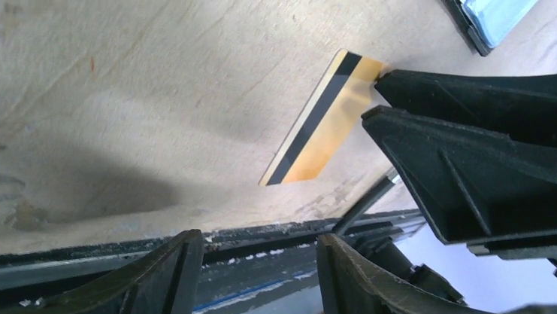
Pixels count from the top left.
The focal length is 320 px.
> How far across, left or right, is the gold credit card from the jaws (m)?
Right: 0.041 m
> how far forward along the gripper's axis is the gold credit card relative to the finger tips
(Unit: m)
0.064 m
